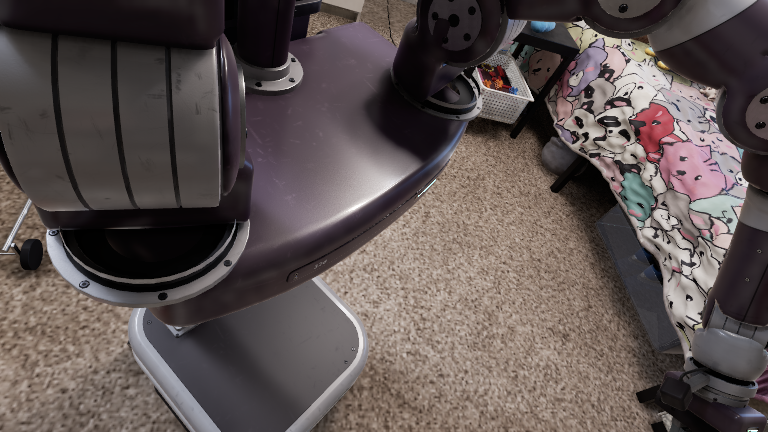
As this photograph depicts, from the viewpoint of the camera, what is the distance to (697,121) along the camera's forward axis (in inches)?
57.52

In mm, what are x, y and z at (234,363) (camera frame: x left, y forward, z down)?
(307, 835, 303)

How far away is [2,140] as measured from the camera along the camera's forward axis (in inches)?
6.67

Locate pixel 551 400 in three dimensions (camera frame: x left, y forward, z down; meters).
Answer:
(-0.526, 1.277, 0.579)

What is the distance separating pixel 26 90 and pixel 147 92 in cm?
4.2

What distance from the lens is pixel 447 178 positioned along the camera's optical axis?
1773 millimetres

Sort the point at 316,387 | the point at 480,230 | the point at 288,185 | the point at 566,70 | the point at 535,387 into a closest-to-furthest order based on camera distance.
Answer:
the point at 288,185 → the point at 316,387 → the point at 535,387 → the point at 480,230 → the point at 566,70

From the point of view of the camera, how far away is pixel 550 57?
2019 millimetres

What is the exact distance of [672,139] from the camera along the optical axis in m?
1.348

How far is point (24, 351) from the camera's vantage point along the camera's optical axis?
3.098 ft

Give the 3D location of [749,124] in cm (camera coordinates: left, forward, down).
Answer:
(-31.0, 34.6, -7.8)

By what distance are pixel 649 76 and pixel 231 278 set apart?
5.974 feet

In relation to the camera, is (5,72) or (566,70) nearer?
(5,72)

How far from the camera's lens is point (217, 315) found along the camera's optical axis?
335 millimetres

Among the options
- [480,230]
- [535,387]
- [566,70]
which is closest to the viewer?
[535,387]

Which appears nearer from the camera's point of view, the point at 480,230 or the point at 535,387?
the point at 535,387

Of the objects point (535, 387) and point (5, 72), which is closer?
point (5, 72)

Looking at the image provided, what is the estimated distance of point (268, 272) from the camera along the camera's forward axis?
320mm

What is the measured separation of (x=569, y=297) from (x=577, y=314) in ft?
0.228

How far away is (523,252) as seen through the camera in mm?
1638

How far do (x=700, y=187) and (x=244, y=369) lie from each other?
1.375 metres

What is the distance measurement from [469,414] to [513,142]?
1.398m

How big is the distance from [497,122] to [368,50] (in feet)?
5.822
